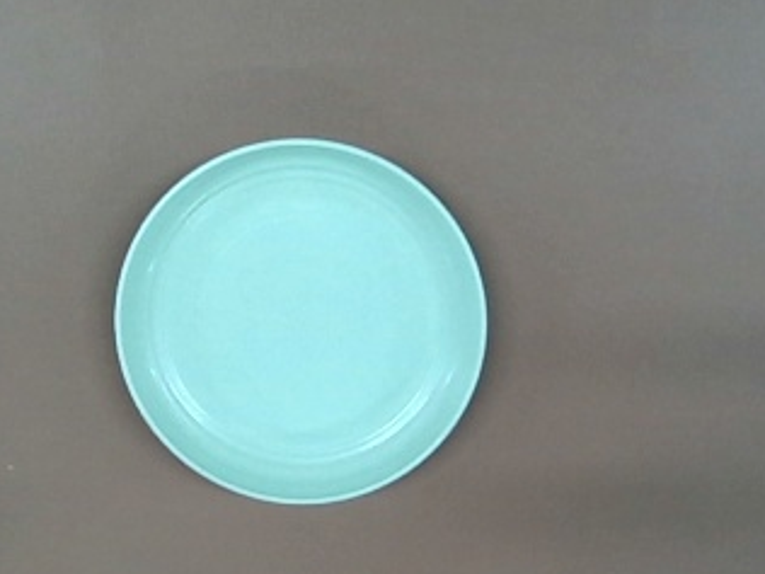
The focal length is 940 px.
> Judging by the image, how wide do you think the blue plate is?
20 cm
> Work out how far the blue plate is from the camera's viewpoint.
52 cm
